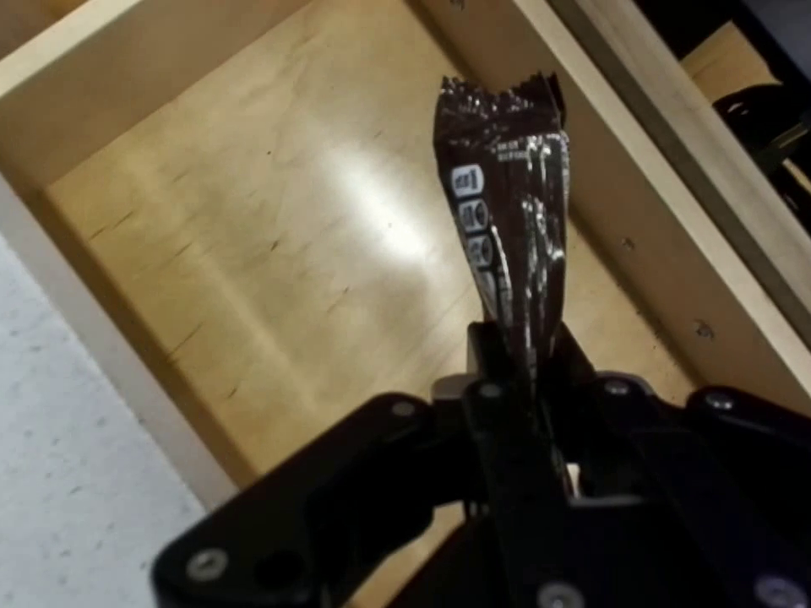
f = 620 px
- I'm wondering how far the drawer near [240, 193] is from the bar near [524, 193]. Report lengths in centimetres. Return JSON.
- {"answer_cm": 24.7}
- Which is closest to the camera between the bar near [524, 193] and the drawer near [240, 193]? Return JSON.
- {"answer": "bar"}
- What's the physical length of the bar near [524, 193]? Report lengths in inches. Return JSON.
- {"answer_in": 2.5}
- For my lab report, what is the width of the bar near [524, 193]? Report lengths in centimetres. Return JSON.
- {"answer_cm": 2.5}
